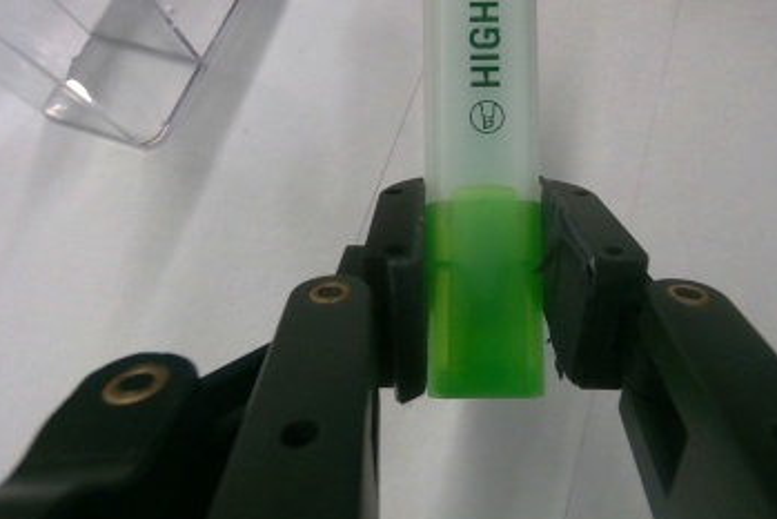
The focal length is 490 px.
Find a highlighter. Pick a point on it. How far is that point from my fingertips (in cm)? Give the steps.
Where the fingertips would meet: pixel (471, 246), depth ≈ 10.8 cm
Highlighter: pixel (484, 223), depth ≈ 9.1 cm
Forward = object depth - fingertip depth = 9.1 - 10.8 = -1.7 cm
Right of the fingertips ≈ 0.2 cm
Down from the fingertips ≈ -0.4 cm
Distance = √(forward² + right² + down²) = √((-1.7)² + 0.2² + (-0.4)²) = 1.8 cm
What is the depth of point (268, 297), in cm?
17.3
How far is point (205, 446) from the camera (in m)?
0.07
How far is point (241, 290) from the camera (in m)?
0.17
